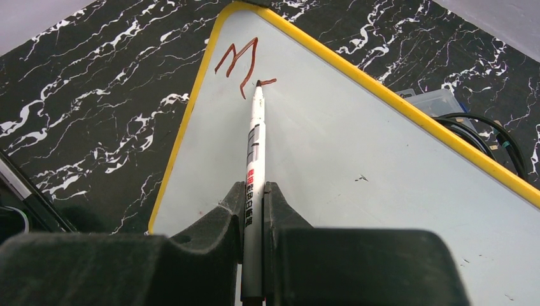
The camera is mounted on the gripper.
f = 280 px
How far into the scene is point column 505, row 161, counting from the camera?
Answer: About 36.5 centimetres
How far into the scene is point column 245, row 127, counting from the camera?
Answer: About 19.7 centimetres
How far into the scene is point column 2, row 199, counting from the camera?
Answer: About 34.5 centimetres
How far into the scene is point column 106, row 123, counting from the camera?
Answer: About 39.3 centimetres
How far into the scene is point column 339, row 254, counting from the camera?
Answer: About 3.2 centimetres
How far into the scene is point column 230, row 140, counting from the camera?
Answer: About 20.7 centimetres
